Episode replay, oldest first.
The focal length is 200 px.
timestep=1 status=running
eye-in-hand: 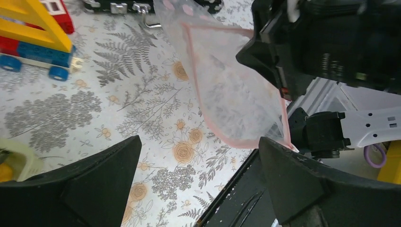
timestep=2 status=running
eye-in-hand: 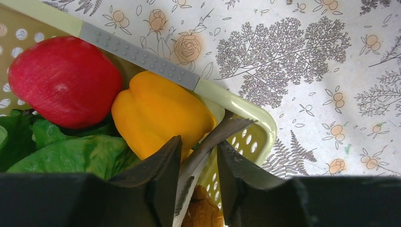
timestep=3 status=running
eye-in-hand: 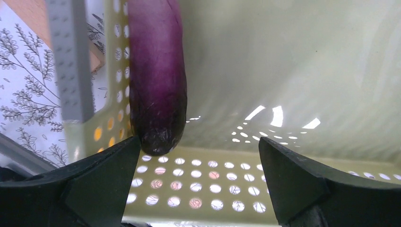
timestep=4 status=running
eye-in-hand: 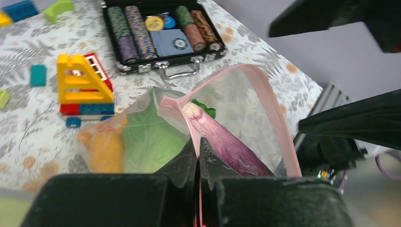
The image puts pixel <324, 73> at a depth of 0.686 meters.
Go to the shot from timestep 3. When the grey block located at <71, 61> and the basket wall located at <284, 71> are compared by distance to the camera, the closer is the grey block.
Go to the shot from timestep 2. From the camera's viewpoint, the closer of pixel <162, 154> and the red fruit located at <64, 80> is pixel <162, 154>.
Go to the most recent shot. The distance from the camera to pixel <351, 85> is 0.660 meters.
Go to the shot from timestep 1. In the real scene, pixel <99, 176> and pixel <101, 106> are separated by 0.298 meters, point to point.
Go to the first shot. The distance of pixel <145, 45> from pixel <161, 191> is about 0.288 meters.
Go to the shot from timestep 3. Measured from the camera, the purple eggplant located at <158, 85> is 0.142 meters away.
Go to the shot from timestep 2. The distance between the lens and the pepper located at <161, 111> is 0.147 meters.
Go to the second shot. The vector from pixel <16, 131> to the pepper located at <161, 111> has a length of 0.112 meters.
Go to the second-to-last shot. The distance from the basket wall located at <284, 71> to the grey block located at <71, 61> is 0.158 meters.
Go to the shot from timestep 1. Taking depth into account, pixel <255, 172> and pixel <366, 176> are 0.390 meters apart.
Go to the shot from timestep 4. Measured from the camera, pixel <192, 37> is 0.560 meters away.
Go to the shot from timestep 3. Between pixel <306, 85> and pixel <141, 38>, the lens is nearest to pixel <141, 38>.
